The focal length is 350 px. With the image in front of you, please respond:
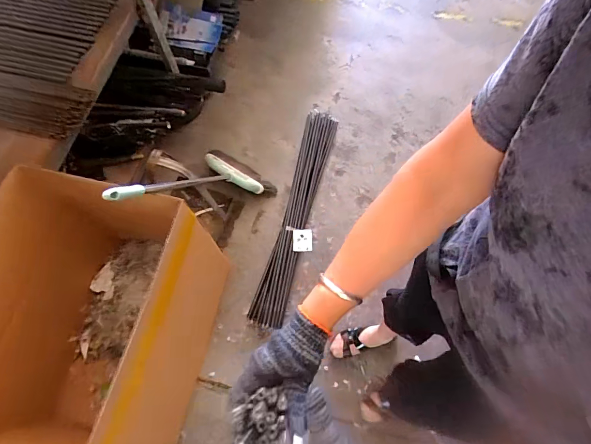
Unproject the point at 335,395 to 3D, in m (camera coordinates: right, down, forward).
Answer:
(0.132, 0.567, 1.158)

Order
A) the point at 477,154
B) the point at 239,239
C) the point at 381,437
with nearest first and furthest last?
the point at 477,154, the point at 381,437, the point at 239,239

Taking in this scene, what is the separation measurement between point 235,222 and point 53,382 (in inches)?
32.20

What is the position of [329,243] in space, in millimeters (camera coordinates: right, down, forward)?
(129, 82, 1346)

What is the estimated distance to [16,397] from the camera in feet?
3.662

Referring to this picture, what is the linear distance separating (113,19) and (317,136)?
2.777ft

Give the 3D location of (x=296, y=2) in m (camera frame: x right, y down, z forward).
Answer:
(0.007, -1.142, 1.843)

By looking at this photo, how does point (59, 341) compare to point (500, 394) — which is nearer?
point (500, 394)

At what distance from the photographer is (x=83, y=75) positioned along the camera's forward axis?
4.069 feet

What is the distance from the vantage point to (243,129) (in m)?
1.560

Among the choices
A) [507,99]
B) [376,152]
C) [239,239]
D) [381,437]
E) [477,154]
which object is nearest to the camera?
[507,99]

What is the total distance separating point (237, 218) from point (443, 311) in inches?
41.43

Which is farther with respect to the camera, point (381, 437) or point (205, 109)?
point (205, 109)

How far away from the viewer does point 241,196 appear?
141.3cm

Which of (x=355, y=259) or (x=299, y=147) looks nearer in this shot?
(x=355, y=259)

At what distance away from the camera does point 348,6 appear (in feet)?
6.010

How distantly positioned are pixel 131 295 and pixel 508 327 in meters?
1.116

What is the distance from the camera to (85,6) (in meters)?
1.171

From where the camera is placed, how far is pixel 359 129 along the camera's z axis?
153.1cm

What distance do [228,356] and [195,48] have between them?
1.272 metres

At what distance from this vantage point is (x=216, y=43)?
156.0 cm

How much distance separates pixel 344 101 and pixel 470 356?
4.554 feet

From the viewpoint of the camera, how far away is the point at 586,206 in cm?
21.1
